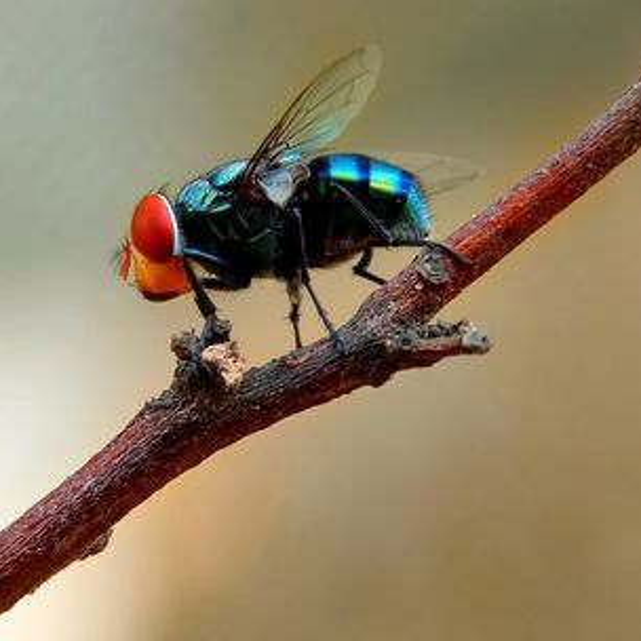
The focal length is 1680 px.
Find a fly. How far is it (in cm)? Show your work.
Pixel: (287, 205)
Opposite edges: (123, 277), (464, 163)
Size in pixels = √((464 - 123)² + (277 - 163)²) = 360 px
Actual size ≈ 1.1 cm
Distance from the camera = focal length × actual size / size in pixels = 1680 × 1.1 / 360 = 5.1 cm
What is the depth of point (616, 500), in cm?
7.1
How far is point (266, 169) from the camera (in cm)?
5.1
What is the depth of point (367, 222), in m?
0.051
